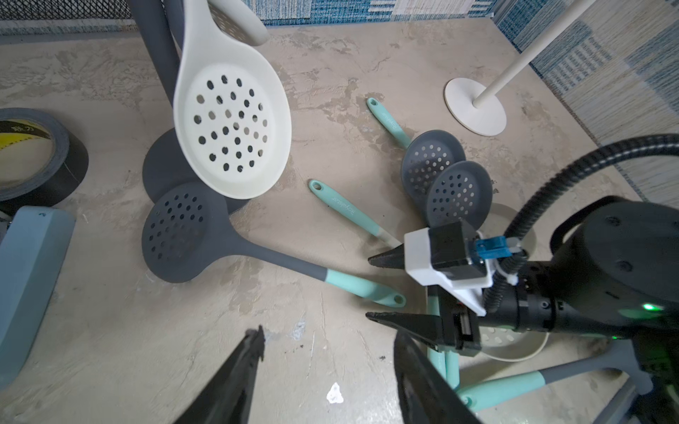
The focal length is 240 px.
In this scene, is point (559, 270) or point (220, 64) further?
point (559, 270)

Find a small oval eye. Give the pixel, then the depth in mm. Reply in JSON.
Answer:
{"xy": [398, 301], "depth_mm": 291}

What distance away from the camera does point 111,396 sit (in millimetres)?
206

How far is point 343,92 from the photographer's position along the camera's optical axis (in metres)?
0.412

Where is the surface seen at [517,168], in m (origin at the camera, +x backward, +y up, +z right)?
(-0.441, 0.065, 0.352)

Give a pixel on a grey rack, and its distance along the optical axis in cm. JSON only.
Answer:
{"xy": [152, 48], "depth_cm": 16.5}

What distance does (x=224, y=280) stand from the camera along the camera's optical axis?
0.261 metres

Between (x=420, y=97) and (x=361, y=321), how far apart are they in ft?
1.282

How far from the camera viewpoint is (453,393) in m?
0.065

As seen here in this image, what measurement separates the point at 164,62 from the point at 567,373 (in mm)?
493

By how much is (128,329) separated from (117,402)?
55 mm

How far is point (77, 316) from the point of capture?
22.1cm

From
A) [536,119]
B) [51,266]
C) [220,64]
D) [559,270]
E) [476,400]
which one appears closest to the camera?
[220,64]

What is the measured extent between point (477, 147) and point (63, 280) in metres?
0.594

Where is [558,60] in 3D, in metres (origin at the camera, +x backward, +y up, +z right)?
(-0.602, 0.346, 0.585)

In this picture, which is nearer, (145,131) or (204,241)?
(204,241)

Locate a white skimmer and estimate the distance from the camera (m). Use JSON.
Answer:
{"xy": [231, 135], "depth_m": 0.176}

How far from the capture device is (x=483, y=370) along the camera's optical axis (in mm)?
288

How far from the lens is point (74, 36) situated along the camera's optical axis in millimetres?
337

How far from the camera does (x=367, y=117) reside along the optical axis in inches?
15.83
